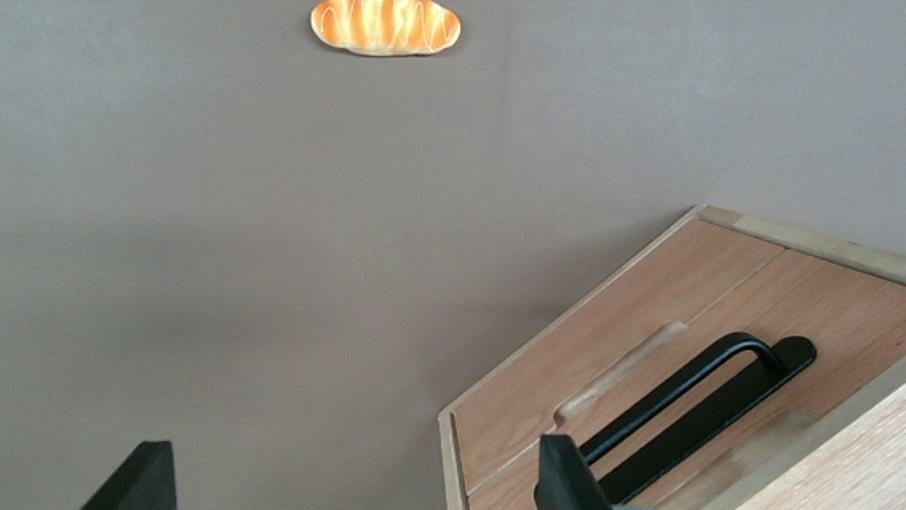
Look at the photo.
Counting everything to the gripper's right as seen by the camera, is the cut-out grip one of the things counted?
Yes
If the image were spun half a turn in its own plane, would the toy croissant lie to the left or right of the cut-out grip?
Right
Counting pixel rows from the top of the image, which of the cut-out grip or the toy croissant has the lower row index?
The toy croissant
